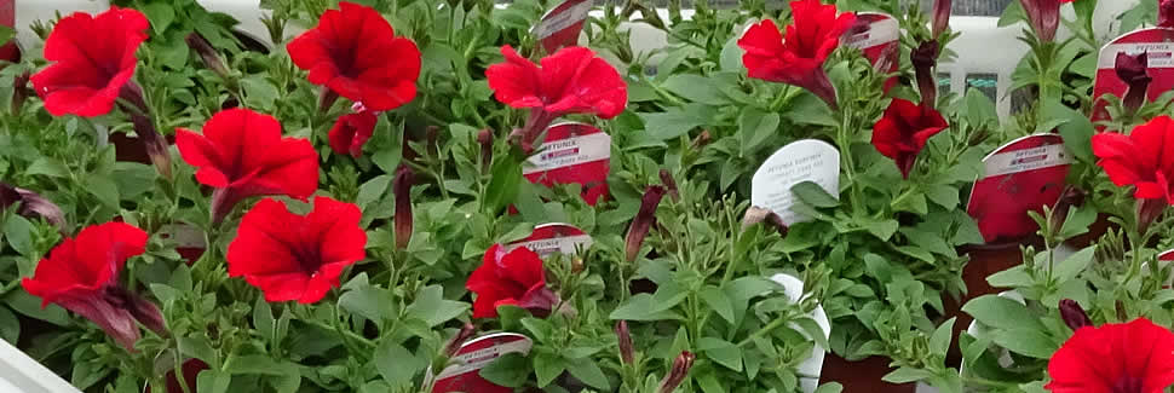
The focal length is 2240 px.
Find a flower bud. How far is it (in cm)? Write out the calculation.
Pixel: (403, 206)
Opposite edges: (402, 165), (403, 248)
Apparent span = sqrt((403 - 402)^2 + (248 - 165)^2) = 83 px
Physical span: about 4.1 cm
Distance = focal length * physical span / apparent span = 2240 * 4.1 / 83 = 110.7 cm
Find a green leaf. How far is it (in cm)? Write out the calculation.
Pixel: (1002, 313)
Opposite edges: (962, 306), (1042, 324)
Apparent span = sqrt((1042 - 962)^2 + (324 - 306)^2) = 82 px
Physical span: about 4.3 cm
Distance = focal length * physical span / apparent span = 2240 * 4.3 / 82 = 117.5 cm
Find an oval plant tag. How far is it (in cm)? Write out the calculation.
Pixel: (1018, 185)
Opposite edges: (979, 231), (1059, 136)
Apparent span = sqrt((1059 - 979)^2 + (231 - 136)^2) = 124 px
Physical span: about 7.2 cm
Distance = focal length * physical span / apparent span = 2240 * 7.2 / 124 = 130.1 cm
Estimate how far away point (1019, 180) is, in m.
1.29
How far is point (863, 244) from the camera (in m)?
1.26
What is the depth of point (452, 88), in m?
1.29
